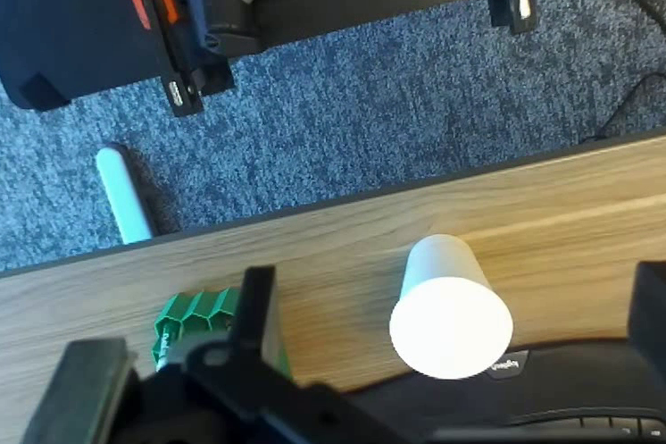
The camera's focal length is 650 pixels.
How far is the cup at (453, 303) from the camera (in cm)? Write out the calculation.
True span ≈ 8.7 cm
Opposite edges: (391, 343), (488, 282)
Apparent span = √((488 - 391)² + (343 - 282)²) = 115 px
Depth = focal length · true span / apparent span = 650 · 8.7 / 115 = 49.2 cm
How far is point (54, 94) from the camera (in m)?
0.546
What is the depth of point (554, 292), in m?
0.587
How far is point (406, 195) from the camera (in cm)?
56.6
